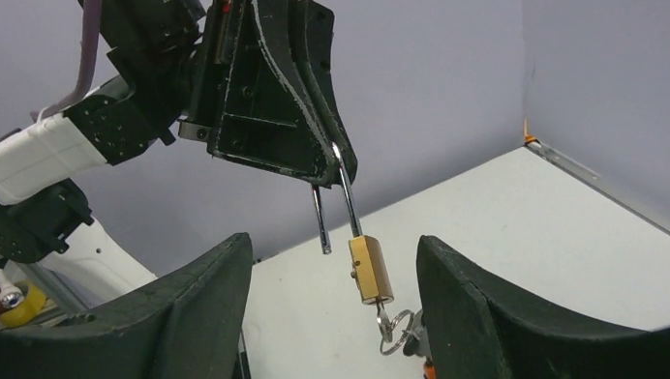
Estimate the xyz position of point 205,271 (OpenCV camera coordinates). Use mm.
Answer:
(-32, 21, 106)

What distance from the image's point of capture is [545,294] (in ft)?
2.093

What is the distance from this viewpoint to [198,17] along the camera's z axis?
291 millimetres

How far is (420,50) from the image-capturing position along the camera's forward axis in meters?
0.810

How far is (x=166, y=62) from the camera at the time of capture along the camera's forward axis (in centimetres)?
29.9

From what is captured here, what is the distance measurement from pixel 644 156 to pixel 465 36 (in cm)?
38.7

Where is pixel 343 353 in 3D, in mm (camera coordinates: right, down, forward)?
(13, 256, 653)

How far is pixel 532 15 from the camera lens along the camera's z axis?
819mm

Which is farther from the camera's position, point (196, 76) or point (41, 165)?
point (41, 165)

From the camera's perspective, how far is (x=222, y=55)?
0.752 ft

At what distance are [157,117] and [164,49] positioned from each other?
0.229 ft

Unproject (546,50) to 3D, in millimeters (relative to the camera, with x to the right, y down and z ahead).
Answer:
(419, -275, 821)

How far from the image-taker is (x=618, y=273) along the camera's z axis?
63.4cm

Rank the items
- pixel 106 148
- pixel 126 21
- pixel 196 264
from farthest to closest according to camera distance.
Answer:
pixel 106 148 → pixel 126 21 → pixel 196 264

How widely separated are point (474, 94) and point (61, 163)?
2.543 ft

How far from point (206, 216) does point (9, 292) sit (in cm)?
46.7

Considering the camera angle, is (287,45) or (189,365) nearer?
(189,365)

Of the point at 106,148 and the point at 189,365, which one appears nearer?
the point at 189,365

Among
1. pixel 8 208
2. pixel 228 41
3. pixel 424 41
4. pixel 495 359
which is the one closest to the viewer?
pixel 495 359

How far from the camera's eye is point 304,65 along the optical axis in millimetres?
230

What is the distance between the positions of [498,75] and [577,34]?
0.609 feet

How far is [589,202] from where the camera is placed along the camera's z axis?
0.768 metres

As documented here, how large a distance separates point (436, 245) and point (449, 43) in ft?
2.565
